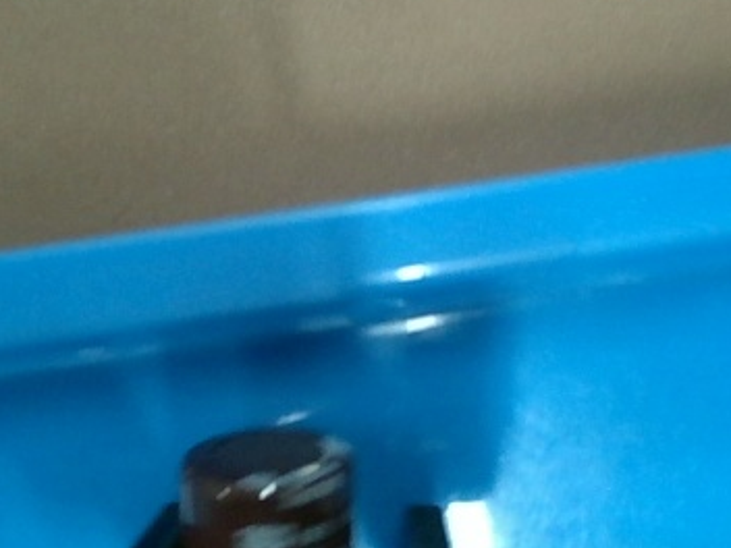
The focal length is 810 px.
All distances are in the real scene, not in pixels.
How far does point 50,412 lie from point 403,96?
88mm

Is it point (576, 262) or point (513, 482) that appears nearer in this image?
point (576, 262)

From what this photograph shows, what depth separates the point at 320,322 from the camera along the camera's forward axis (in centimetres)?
15.1

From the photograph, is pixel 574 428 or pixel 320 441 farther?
pixel 574 428

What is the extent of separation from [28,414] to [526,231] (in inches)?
3.81

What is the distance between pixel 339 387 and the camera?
6.04 inches

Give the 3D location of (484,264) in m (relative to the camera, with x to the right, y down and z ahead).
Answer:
(0.018, -0.001, 0.123)

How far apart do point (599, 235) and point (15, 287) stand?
8.8 cm

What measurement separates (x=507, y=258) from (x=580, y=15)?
57mm

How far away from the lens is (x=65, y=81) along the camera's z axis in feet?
0.472

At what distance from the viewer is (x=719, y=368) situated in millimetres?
160

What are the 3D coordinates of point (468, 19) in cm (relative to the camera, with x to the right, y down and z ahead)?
(1.9, -4.7, 14.9)

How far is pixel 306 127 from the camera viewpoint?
14.9 centimetres

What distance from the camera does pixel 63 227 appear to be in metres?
0.147

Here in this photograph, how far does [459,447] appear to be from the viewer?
6.18 inches

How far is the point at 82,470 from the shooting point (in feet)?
0.495

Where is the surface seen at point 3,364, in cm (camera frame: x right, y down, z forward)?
(-6.7, 1.7, 14.6)

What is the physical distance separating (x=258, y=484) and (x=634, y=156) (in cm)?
9.3

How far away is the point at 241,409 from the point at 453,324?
0.142 ft

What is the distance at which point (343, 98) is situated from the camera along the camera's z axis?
14.9 cm
